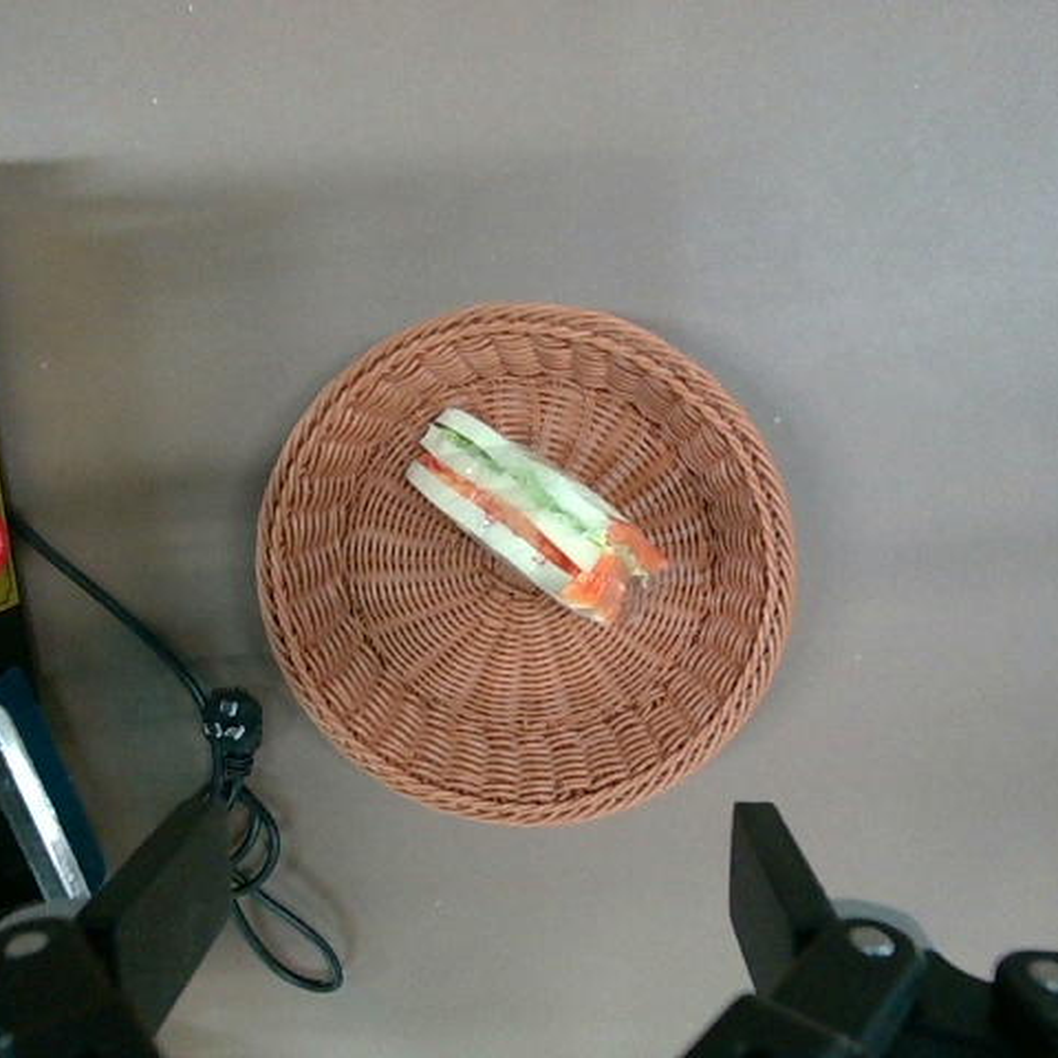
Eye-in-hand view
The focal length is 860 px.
Query: Select the object that is smaller in real life: the basket seen at (391, 706) or the sandwich.
Result: The sandwich
Query: how far and which way, in camera directions (left/right, up/down, forward/back), is the basket seen at (391, 706) from the sandwich seen at (525, 512)?
Result: 3 inches left, 5 inches down, 4 inches forward
